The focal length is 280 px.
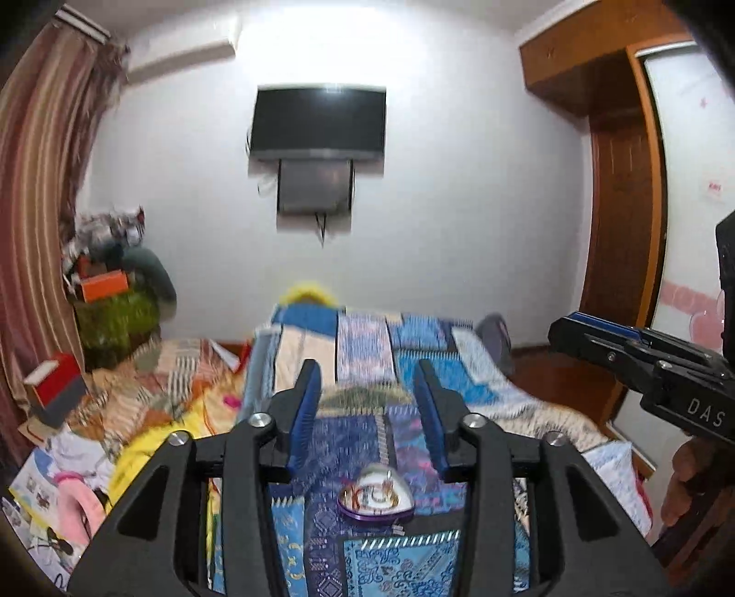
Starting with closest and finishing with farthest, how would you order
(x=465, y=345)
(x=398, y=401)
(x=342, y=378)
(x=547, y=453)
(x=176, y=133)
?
(x=547, y=453), (x=398, y=401), (x=342, y=378), (x=465, y=345), (x=176, y=133)

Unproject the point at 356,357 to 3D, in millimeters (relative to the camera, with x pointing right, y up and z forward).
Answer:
(-35, -180, 818)

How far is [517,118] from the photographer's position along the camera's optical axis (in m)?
1.486

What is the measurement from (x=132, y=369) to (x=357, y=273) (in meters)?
1.276

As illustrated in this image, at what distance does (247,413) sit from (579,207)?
2.500m

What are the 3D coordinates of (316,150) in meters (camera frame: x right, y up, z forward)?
(-0.278, 0.773, 1.340)

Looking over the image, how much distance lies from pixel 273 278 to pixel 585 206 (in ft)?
7.973

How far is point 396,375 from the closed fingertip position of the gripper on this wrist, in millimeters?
675

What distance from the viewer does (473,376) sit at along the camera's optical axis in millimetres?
792

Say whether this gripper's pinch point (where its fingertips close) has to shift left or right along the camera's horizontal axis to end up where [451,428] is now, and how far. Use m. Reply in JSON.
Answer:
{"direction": "right", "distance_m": 0.026}

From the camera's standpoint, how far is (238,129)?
1.296 metres

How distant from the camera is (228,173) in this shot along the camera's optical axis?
4.470ft

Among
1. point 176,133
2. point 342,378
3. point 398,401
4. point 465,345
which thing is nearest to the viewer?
point 398,401

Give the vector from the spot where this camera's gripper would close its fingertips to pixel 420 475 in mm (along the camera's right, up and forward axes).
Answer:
(81, -243, 240)

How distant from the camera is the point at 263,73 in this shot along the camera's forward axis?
121.1cm

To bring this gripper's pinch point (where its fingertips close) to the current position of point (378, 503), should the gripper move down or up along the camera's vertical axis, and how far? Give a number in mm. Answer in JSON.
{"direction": "down", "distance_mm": 235}

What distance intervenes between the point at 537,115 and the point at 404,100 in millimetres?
1056

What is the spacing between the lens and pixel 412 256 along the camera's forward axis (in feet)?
5.427

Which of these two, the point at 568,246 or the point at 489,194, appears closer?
the point at 489,194

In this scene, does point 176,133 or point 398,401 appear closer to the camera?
point 398,401

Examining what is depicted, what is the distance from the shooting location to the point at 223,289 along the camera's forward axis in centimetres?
153.6

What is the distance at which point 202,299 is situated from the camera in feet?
5.016

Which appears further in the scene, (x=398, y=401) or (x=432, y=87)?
(x=432, y=87)

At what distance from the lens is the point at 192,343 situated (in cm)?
97.4

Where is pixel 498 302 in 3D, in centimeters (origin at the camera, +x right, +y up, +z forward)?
(90.6, -4.3, 183.4)

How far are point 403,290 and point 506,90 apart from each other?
5.367ft

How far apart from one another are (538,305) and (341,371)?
1807 mm
